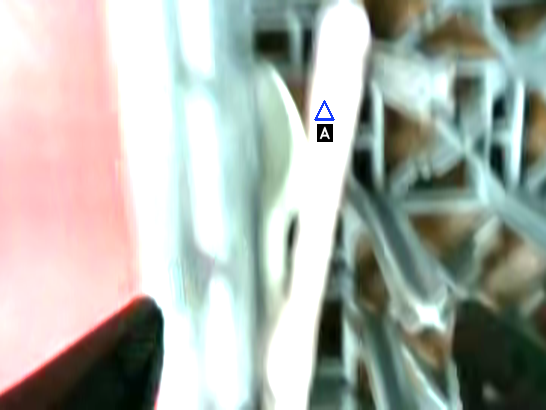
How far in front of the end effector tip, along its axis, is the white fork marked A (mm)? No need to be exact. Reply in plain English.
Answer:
Counting only the direction the gripper points, the white fork marked A is ahead of the jaw tips by 80 mm.
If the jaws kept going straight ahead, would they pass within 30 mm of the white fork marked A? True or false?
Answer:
True
